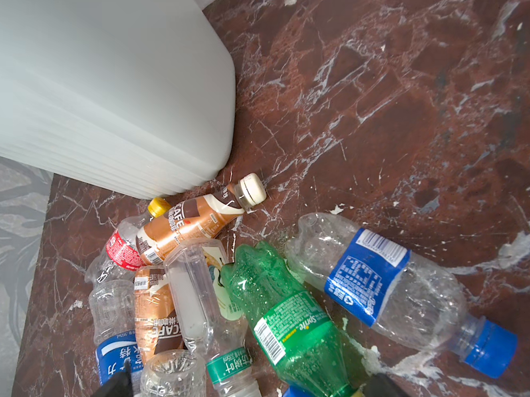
<question>Once the image is turned upside down by a half-turn rotation, is the blue-capped bottle at 387,284 on the left or right of the green bottle at 296,334?</question>
<answer>left</answer>
<question>Which way does the blue-capped bottle at 387,284 travel if it's shoved inward, toward the photo's middle, left or right?</question>
<answer>left</answer>
